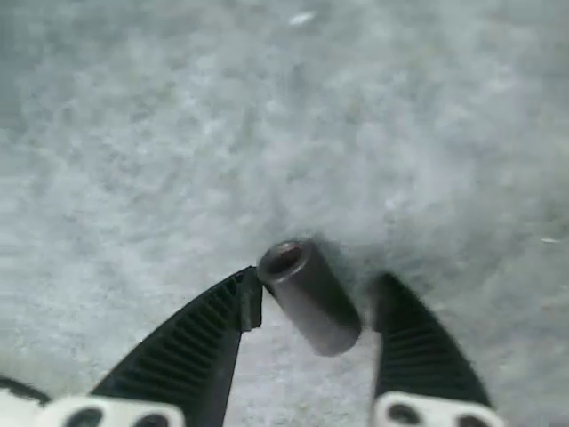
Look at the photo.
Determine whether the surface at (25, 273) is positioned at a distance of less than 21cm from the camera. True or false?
True
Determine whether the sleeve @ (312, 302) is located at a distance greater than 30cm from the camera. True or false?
False
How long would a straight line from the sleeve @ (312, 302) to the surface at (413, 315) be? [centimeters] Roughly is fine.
~3cm
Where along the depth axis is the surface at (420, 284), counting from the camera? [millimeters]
~114mm
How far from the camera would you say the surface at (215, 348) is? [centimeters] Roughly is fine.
~10cm
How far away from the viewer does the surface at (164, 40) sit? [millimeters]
~88mm
